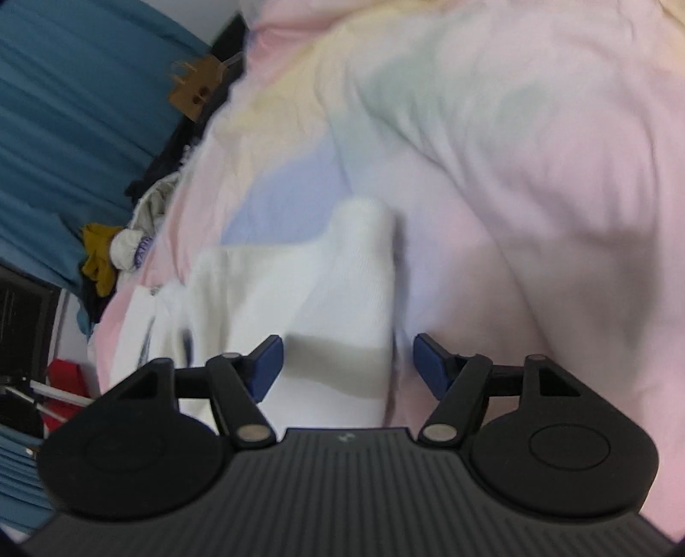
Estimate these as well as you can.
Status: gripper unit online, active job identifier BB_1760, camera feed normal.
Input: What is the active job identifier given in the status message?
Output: The active job identifier is BB_1760.
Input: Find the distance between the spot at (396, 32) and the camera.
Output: Around 25.2cm
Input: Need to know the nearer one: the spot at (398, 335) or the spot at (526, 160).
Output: The spot at (526, 160)
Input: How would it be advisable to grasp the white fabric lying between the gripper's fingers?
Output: Pinch a raised fold gently
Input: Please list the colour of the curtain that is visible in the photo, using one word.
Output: Blue
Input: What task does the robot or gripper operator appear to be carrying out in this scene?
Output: Handling a white cloth
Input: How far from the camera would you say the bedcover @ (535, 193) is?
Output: Around 13.5cm
